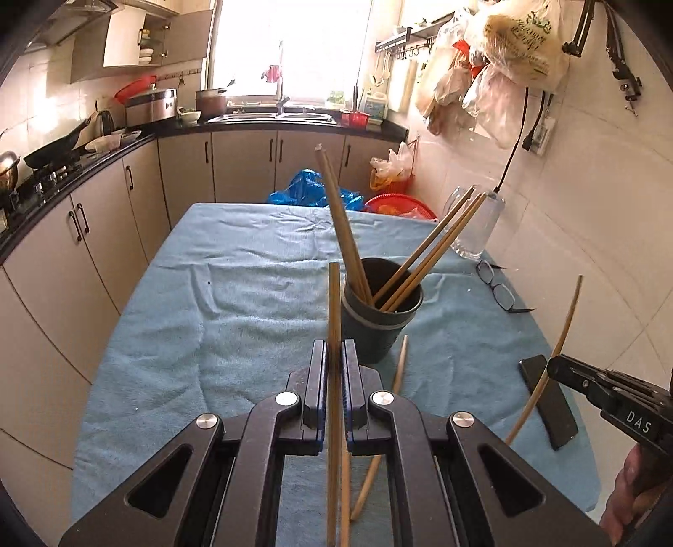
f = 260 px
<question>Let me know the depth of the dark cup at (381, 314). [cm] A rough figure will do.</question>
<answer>23 centimetres</answer>
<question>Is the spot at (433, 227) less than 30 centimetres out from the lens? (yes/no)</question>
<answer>no</answer>
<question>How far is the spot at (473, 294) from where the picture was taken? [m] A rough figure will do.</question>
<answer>0.42 metres</answer>
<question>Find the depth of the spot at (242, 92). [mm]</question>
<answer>1440 millimetres</answer>
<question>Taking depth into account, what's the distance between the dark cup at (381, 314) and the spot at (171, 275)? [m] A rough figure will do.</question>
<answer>0.32 metres</answer>
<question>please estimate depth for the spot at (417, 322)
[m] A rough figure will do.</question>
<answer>0.35 metres</answer>
